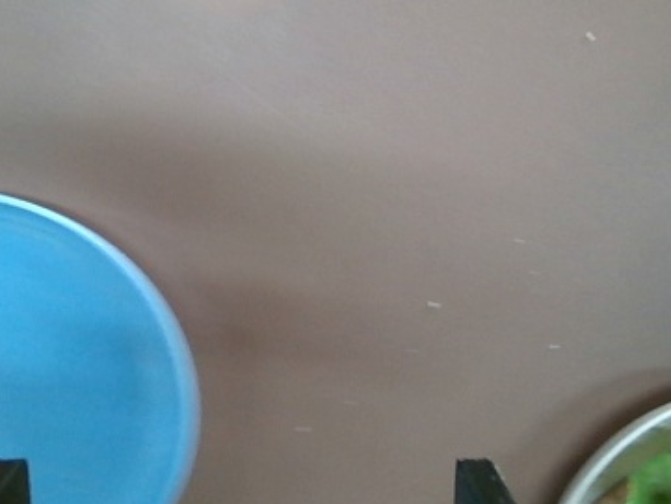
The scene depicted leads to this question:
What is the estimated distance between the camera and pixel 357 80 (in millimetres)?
329

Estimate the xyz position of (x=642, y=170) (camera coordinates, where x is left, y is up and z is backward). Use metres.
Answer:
(-0.153, 0.042, -0.368)

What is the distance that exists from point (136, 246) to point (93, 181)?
0.116 feet

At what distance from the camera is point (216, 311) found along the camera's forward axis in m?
0.342

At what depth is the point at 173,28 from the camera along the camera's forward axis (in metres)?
0.308

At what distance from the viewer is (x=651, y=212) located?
1.231ft

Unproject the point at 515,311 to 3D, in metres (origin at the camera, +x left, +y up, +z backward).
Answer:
(-0.091, -0.029, -0.374)

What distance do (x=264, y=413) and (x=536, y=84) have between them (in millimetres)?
207

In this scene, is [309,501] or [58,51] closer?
[58,51]

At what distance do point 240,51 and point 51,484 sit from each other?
0.722 feet

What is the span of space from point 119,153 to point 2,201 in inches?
2.12

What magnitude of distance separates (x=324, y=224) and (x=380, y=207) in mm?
28

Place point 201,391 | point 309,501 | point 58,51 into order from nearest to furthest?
point 58,51 → point 201,391 → point 309,501

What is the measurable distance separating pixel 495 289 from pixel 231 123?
155 millimetres

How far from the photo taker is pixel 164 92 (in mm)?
313

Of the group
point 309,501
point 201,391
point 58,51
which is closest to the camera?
point 58,51

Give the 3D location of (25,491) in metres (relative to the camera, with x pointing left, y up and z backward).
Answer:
(0.065, -0.050, -0.150)

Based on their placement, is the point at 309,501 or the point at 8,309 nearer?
the point at 8,309

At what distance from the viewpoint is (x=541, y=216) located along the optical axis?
364mm

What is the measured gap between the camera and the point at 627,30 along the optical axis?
0.349 m

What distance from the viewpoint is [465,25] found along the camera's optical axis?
333 millimetres

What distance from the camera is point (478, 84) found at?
341mm

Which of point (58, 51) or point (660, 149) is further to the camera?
point (660, 149)
